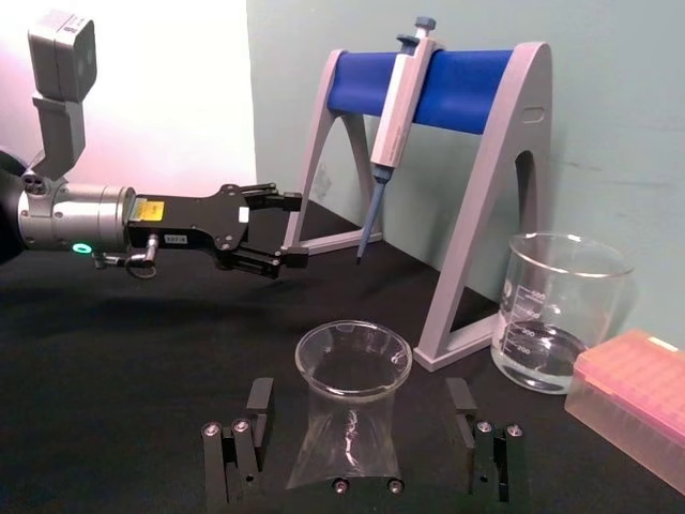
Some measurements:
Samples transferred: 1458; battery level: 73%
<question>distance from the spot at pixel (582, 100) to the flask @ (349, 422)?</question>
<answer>36.9 cm.</answer>
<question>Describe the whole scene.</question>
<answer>A lab-style setup sits on a black surface in front of a pale wall, with a silver and black robot arm reaching in from the left. A pipette hangs on a grey and blue stand, with a beaker holding some clear liquid and a box with a pink lid to its right. In the foreground, an empty-looking flared glass vessel stands between the dark jaws of another gripper.</answer>
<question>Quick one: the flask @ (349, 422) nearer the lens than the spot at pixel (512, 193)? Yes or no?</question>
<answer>Yes.</answer>
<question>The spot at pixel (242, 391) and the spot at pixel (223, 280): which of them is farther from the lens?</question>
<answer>The spot at pixel (223, 280).</answer>
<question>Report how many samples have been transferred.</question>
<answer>1458 samples have been transferred.</answer>
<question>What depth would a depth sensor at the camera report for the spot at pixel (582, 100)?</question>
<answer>37.5 cm.</answer>
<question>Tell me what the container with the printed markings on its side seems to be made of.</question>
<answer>It seems to be made of clear glass.</answer>
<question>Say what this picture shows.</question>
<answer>A robot arm with a black gripper reaches over a dark table holding a pipette on a stand, two clear glass vessels and a pink-lidded box.</answer>
